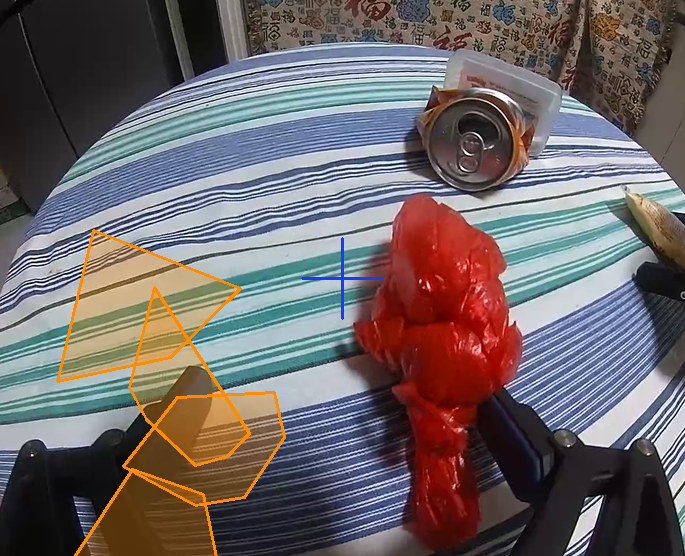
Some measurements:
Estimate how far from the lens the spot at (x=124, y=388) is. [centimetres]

~10.6 centimeters

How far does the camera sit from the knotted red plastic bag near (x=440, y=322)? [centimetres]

~9.4 centimeters

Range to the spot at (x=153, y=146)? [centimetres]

~21.0 centimeters

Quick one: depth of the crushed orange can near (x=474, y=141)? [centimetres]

~15.9 centimeters

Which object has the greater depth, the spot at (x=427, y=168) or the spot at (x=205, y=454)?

the spot at (x=427, y=168)

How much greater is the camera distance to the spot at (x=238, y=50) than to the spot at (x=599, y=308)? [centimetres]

~48.0 centimeters

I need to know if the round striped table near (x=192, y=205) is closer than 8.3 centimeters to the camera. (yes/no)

no

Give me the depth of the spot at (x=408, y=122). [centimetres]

~22.2 centimeters

